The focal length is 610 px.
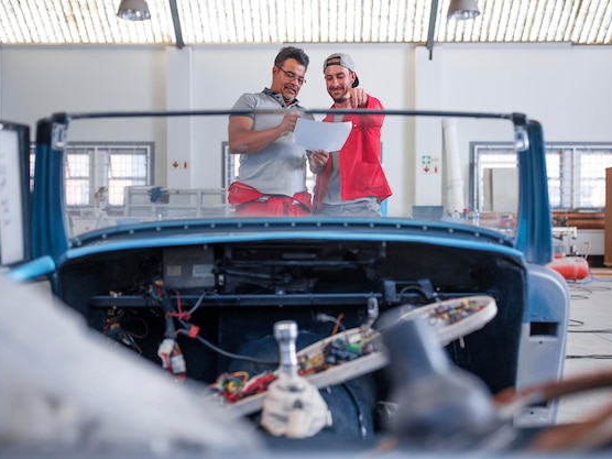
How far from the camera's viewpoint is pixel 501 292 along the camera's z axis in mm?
1894

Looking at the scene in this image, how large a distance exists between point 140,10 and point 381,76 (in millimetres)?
4924

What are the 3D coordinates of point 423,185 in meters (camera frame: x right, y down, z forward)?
(2.38, -0.89, 12.33)

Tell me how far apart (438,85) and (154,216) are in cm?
1102

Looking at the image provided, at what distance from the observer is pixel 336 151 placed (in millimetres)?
2806

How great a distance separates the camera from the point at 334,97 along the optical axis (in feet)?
10.5

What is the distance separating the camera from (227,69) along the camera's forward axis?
12.6 meters

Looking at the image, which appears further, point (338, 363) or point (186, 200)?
point (186, 200)

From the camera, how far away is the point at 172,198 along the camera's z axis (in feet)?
14.0

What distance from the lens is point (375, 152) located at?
2893 millimetres

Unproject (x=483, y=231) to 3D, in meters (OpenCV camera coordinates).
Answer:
(0.58, 0.01, 1.99)

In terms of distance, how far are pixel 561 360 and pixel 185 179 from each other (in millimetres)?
11165

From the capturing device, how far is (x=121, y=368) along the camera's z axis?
27.8 inches

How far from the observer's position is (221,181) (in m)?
12.3

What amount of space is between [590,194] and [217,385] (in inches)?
491

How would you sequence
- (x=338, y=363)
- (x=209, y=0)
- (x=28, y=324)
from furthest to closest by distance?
(x=209, y=0)
(x=338, y=363)
(x=28, y=324)

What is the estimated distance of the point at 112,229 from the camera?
6.54 ft

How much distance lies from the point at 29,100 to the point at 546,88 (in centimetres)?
1066

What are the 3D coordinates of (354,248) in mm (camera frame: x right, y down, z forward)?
(157, 60, 1948)

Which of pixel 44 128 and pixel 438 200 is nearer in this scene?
pixel 44 128

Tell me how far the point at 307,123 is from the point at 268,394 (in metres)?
1.24

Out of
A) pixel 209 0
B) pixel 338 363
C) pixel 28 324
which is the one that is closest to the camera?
pixel 28 324

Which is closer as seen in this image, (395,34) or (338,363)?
(338,363)
